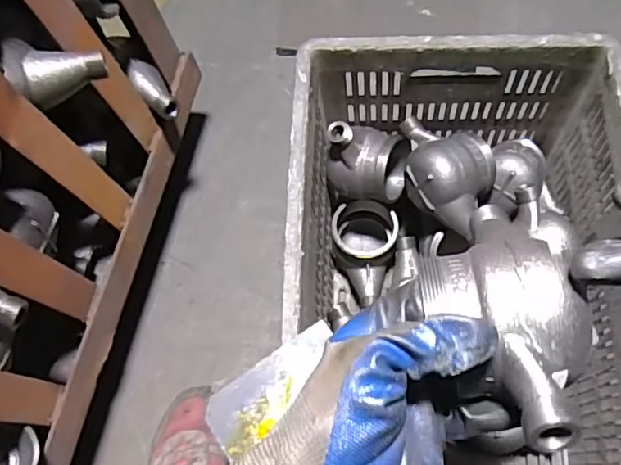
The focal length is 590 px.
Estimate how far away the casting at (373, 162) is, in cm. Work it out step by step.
Edge pixels: (327, 151), (409, 151)
Physical size ~ 9.3 cm
Apparent size = 409 - 327 = 82 px
Depth = focal length * physical size / apparent size = 590 * 9.3 / 82 = 66.9 cm
